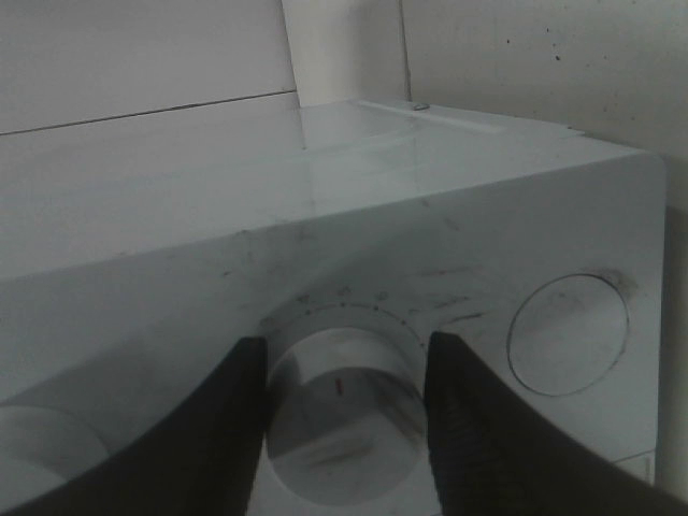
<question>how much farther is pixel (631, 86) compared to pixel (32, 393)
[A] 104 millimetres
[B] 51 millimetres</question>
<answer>B</answer>
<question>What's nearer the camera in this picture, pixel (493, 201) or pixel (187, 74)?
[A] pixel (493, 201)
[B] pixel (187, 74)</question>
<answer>A</answer>
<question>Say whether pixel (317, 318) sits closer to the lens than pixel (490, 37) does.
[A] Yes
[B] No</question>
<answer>A</answer>
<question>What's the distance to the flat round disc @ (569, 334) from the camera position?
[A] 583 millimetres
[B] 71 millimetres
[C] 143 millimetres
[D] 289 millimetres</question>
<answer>C</answer>
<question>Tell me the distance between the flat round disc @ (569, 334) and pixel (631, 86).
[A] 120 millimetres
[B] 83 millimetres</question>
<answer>B</answer>
